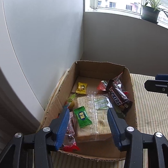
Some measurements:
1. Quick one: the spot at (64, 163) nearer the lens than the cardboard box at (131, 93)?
yes
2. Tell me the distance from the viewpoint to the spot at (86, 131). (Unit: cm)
17.5 centimeters
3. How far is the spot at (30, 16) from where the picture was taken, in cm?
13.3 centimeters
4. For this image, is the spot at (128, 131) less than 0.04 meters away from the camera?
no
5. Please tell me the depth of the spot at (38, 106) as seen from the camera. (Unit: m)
0.202 meters
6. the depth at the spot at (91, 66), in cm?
31.7 centimeters
